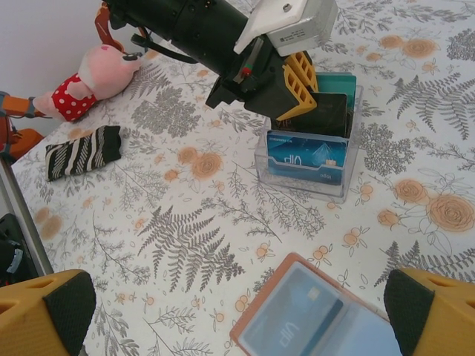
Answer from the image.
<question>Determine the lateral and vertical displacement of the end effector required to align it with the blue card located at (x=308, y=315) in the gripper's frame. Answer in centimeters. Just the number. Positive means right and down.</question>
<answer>(6.4, 16.3)</answer>
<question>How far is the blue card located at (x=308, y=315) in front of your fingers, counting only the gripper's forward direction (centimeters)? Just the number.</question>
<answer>11.7</answer>
